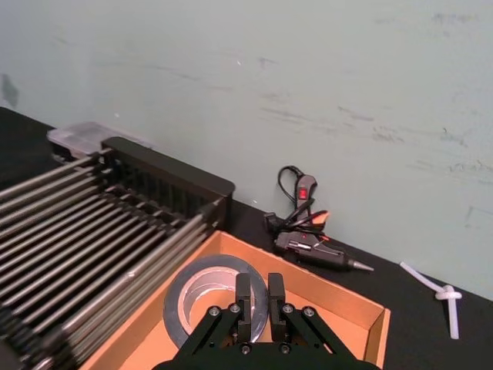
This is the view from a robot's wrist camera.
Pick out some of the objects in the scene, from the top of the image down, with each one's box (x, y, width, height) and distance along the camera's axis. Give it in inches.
clear plastic container: [47, 122, 105, 40], 20.1 in
metal roller conveyor: [0, 138, 234, 232], 14.3 in
orange cardboard box: [81, 231, 309, 139], 11.1 in

